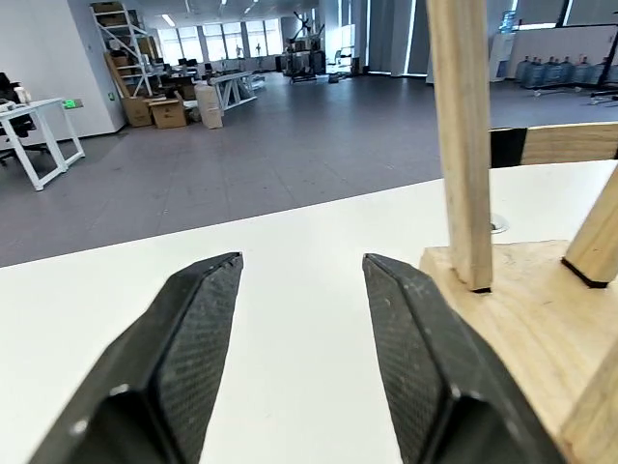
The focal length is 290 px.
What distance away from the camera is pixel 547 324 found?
176 mm

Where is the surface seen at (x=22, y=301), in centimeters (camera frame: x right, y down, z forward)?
(-30.6, 5.8, 31.0)

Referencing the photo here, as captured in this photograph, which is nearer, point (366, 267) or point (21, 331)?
point (366, 267)

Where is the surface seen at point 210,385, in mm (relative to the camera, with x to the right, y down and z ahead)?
(-24, 35, 73)

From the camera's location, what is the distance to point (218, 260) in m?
0.09

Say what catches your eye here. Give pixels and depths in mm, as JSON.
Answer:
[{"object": "seat board", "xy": [522, 310], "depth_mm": 182}]

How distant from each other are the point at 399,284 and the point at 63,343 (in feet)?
1.03

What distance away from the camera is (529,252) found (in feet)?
0.73

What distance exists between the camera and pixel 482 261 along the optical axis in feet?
0.58

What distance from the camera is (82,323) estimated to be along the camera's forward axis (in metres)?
0.28

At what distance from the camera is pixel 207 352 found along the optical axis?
0.232 ft

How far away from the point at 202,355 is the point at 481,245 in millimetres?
168

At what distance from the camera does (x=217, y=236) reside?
386 mm

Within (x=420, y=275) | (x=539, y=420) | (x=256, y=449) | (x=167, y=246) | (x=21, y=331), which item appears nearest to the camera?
(x=539, y=420)

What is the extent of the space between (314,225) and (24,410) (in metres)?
0.32

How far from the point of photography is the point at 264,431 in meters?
0.19

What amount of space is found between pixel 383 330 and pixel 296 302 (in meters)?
0.20

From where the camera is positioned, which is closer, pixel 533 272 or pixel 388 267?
pixel 388 267
